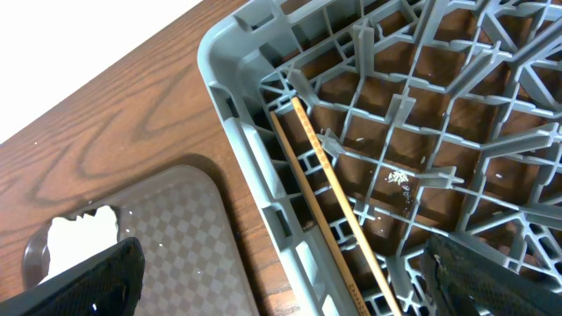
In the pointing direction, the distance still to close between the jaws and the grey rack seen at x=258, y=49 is 18.5 cm.
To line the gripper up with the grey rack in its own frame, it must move 5.4 cm up.
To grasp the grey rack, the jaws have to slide left.
